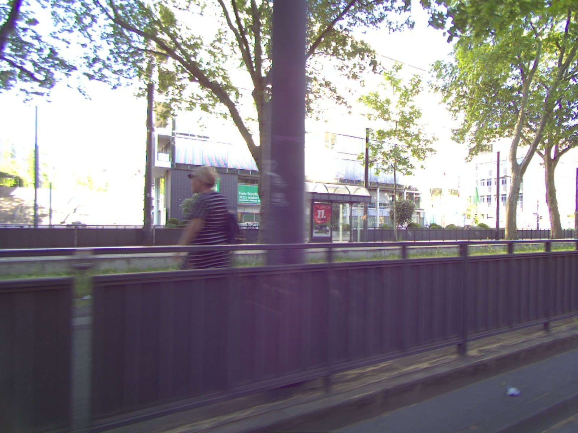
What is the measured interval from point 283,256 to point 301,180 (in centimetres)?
54

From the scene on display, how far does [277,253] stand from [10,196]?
238 ft

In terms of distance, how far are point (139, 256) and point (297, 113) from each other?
9.67 m

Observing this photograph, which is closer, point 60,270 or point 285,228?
point 285,228

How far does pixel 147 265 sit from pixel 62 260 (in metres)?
2.11

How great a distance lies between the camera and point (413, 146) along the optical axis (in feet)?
67.5

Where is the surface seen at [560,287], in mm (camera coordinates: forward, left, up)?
(3832, -3056, -762)

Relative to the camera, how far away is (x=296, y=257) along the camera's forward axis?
98.9 inches

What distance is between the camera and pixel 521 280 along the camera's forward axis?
356 centimetres

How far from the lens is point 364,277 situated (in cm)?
859

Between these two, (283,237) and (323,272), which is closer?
(283,237)

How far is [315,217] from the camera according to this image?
19.6 m

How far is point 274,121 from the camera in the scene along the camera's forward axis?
8.05 feet

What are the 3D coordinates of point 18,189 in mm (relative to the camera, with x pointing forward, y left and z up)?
(64479, 46704, 4516)

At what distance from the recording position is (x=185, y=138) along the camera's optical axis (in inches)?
1485

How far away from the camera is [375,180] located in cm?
5058

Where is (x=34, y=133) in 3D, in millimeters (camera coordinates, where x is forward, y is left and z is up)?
(28901, 19750, 6201)

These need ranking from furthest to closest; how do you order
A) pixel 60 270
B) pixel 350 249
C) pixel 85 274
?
pixel 350 249 → pixel 60 270 → pixel 85 274

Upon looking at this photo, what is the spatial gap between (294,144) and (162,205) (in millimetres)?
39155

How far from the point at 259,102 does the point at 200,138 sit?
37.7 metres

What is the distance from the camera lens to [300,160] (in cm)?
242

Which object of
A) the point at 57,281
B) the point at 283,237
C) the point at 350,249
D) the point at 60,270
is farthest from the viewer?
the point at 350,249
